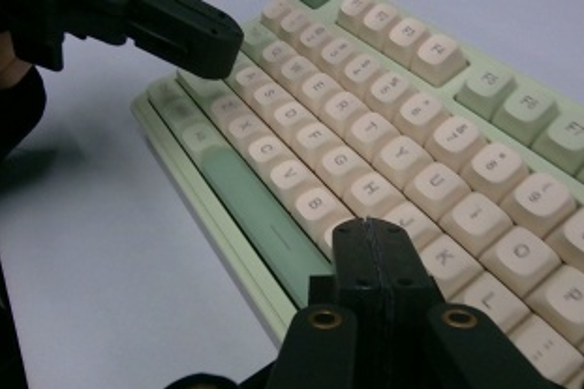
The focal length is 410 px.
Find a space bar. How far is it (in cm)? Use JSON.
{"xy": [293, 258], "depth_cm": 14.5}
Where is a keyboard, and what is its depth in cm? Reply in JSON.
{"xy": [365, 119], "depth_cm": 16.9}
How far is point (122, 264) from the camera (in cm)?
19.2
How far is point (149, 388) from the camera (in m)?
0.158
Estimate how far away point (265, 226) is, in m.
0.154
